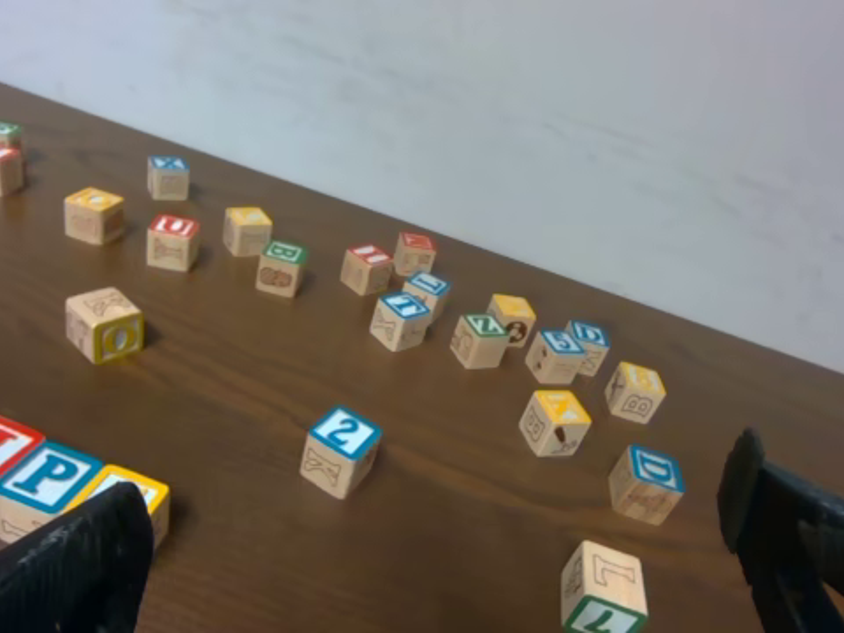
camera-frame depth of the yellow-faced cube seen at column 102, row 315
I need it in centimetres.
32.0 cm

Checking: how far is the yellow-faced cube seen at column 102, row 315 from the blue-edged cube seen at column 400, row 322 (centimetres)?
18.5 cm

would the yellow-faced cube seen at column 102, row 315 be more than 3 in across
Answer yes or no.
no

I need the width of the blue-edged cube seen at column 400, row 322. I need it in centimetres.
3.9 cm

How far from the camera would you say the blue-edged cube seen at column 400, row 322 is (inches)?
16.0 in

